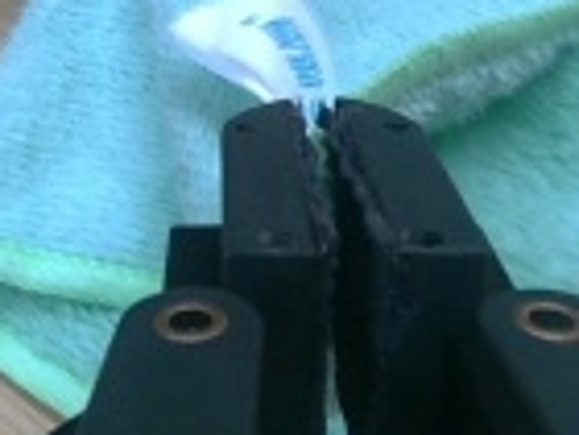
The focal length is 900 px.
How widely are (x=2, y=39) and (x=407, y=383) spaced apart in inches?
5.94

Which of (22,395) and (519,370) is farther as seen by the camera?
(22,395)

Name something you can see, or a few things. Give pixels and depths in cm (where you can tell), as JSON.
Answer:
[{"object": "white care label", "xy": [258, 43]}, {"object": "lime-stitched hem", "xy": [523, 35], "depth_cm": 15.4}]

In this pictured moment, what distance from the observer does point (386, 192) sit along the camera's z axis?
3.29 inches

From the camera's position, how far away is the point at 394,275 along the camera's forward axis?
0.08 metres

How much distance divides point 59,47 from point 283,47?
6.0 cm

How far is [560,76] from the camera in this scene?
0.17m

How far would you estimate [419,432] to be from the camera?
7.9cm

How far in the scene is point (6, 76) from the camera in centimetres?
16.7

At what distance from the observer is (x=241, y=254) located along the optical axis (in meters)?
0.08

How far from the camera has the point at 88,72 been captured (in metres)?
0.17

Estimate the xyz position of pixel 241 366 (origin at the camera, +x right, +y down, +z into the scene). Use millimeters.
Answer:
(-4, 11, 66)

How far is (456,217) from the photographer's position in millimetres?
80

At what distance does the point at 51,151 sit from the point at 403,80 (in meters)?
0.07

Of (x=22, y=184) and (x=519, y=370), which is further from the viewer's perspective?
(x=22, y=184)

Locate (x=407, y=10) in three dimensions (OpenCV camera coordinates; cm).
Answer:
(2.2, -3.8, 16.5)
